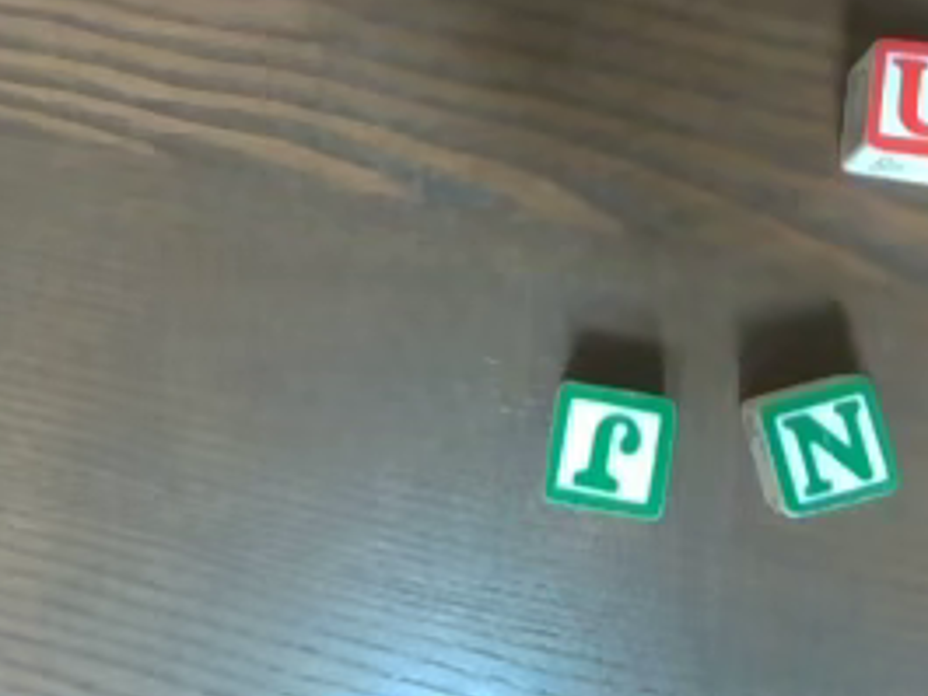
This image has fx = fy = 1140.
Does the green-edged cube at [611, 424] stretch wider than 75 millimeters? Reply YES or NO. NO
